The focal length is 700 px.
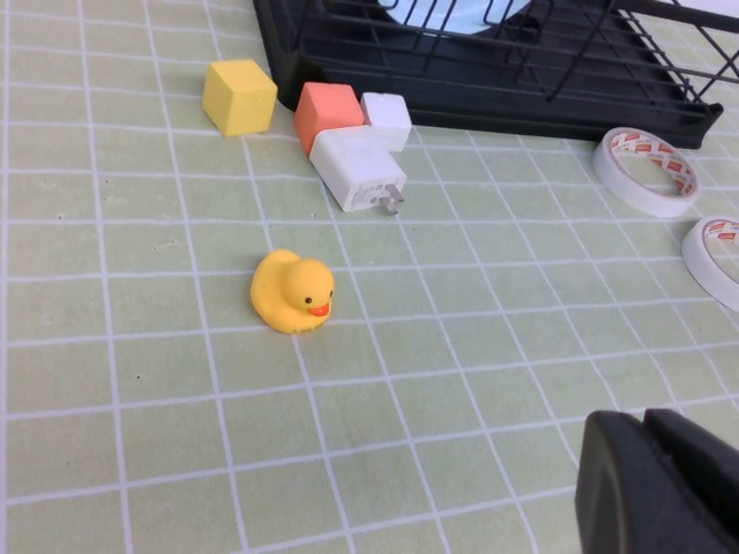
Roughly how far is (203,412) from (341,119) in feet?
0.746

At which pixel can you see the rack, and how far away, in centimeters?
(508, 81), 59.9 centimeters

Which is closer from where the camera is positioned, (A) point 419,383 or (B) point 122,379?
(B) point 122,379

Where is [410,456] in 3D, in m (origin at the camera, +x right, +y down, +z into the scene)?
(0.024, 0.088, 0.362)

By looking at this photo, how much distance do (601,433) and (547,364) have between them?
0.339 meters

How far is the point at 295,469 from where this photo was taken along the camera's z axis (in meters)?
0.339

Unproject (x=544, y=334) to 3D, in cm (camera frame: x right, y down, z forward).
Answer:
(11.5, 3.0, 44.9)

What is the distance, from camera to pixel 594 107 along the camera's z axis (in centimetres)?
59.6

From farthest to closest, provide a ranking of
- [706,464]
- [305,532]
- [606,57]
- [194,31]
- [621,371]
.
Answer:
1. [606,57]
2. [194,31]
3. [621,371]
4. [305,532]
5. [706,464]

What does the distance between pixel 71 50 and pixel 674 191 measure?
1.610ft

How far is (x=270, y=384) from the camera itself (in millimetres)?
364

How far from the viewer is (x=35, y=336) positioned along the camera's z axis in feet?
1.125

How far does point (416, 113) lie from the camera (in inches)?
21.35

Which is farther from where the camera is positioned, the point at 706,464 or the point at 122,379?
the point at 122,379

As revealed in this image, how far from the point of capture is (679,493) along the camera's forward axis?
0.280ft

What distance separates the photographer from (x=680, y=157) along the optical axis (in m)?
0.610

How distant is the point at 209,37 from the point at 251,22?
0.047 m

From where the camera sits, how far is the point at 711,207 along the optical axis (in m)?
0.609
